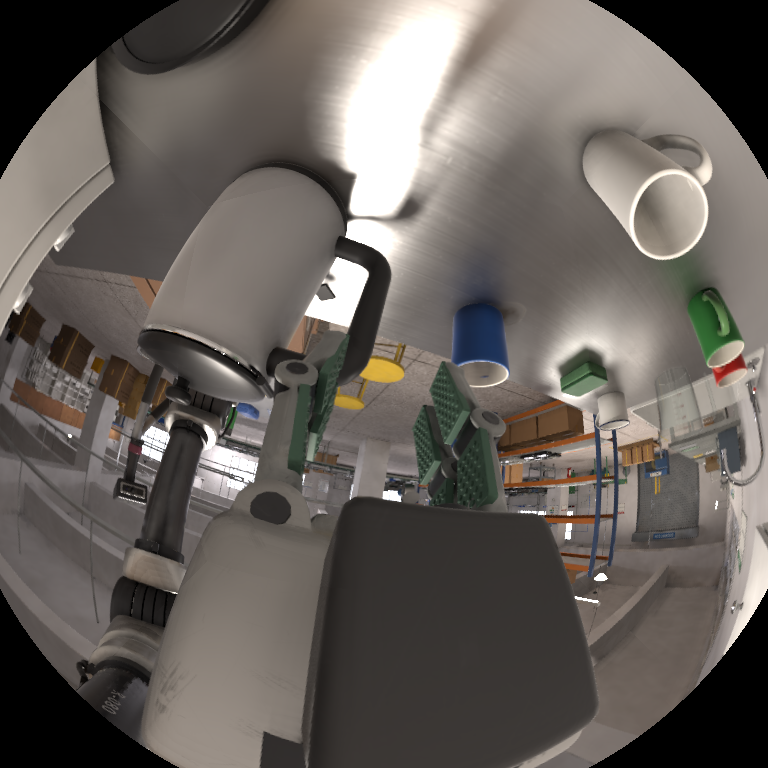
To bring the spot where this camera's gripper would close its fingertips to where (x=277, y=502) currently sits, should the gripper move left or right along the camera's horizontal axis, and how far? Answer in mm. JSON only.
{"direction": "left", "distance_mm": 21}

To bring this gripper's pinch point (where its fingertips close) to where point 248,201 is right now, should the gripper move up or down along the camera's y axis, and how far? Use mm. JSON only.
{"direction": "up", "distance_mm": 155}

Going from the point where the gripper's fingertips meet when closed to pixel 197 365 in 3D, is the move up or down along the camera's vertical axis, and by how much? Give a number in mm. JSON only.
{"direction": "up", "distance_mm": 21}

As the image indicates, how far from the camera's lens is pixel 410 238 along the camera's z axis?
0.260m

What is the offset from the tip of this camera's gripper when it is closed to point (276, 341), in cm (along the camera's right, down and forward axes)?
(-7.9, -4.1, 4.4)

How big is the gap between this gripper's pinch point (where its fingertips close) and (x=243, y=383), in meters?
0.099

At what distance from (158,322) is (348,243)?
18.4 centimetres

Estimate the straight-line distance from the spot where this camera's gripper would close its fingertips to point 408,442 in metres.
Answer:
5.970

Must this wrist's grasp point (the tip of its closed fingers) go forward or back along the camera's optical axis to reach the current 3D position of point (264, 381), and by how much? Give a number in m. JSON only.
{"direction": "forward", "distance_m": 0.029}

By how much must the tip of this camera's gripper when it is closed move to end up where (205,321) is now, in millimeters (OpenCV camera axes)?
(-108, -48, -5)

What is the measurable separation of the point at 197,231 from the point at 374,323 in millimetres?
168

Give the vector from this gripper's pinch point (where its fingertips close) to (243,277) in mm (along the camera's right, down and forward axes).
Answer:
(-93, -80, 11)

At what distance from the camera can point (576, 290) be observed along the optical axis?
0.266m

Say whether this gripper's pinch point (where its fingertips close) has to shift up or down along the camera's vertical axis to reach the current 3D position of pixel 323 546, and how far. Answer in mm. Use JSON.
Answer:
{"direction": "down", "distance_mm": 19}

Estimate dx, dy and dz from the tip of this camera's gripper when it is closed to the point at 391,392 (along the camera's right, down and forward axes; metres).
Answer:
(0.091, 0.094, 3.046)

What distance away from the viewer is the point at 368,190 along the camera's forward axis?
0.210m

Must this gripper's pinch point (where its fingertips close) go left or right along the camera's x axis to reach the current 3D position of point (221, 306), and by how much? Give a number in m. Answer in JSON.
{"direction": "left", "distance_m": 0.101}

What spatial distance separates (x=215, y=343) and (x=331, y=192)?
0.183 m

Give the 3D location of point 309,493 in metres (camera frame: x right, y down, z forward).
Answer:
(-4.513, 6.633, 14.521)

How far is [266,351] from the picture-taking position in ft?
0.561
